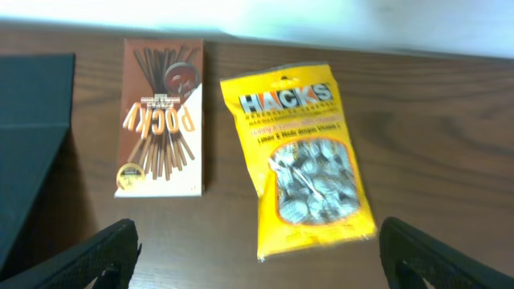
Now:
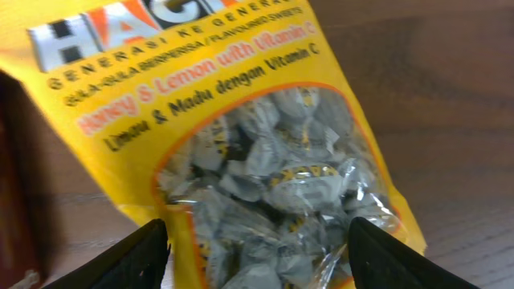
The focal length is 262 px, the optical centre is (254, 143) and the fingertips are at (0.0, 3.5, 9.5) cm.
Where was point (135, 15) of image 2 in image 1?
[273, 99]
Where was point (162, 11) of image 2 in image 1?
[283, 100]
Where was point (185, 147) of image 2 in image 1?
[281, 151]
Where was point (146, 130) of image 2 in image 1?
[272, 140]
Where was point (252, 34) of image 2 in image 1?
[314, 116]
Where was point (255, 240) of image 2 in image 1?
[300, 194]
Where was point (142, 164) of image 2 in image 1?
[266, 152]
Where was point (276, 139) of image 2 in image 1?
[315, 161]
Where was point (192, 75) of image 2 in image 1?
[290, 125]
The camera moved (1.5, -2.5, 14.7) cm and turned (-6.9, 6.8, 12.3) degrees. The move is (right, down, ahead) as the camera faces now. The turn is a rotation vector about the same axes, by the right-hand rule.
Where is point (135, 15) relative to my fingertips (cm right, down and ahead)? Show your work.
Same point in image 1: (273, 99)
Lens distortion: small
Corrected for the turn = (273, 99) rotated by (6.9, -6.8, -12.3) degrees = (229, 66)
Parallax in x = 229 - 135 = 94 px
Pixels from centre = 229 - 254 = -25 px
Depth = (focal length * move right - pixels from centre * move ahead) / parallax = (262 * 1.5 - (-25) * 14.7) / 94 = (393 - (-367.5)) / 94 = 760.5 / 94 = 8.1 cm
Right of the camera = (x - centre x) * depth / focal length = (135 - 254) * 8.1 / 262 = -3.7 cm
Down from the camera = (y - centre y) * depth / focal length = (15 - 143) * 8.1 / 262 = -4.0 cm
Offset = (right, down, depth) - fingertips = (-3.7, -4.0, 8.1) - (0.0, 3.5, 9.5) = (-3.7, -7.5, -1.4) cm
Is that point where the fingertips would close? no
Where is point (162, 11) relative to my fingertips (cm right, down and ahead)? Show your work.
Same point in image 1: (283, 100)
Lens distortion: small
Corrected for the turn = (283, 100) rotated by (6.9, -6.8, -12.3) degrees = (239, 65)
Parallax in x = 239 - 162 = 77 px
Pixels from centre = 239 - 254 = -15 px
Depth = (focal length * move right - pixels from centre * move ahead) / parallax = (262 * 1.5 - (-15) * 14.7) / 77 = (393 - (-220.5)) / 77 = 613.5 / 77 = 8.0 cm
Right of the camera = (x - centre x) * depth / focal length = (162 - 254) * 8.0 / 262 = -2.8 cm
Down from the camera = (y - centre y) * depth / focal length = (11 - 143) * 8.0 / 262 = -4.0 cm
Offset = (right, down, depth) - fingertips = (-2.8, -4.0, 8.0) - (0.0, 3.5, 9.5) = (-2.8, -7.5, -1.5) cm
Is that point where the fingertips would close? no
